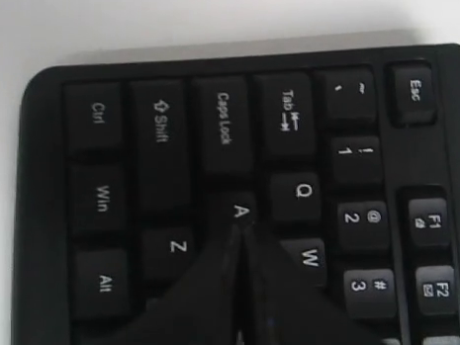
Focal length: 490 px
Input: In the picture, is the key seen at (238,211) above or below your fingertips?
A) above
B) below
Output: A)
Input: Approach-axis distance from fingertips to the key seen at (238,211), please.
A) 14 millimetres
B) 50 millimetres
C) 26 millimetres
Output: C)
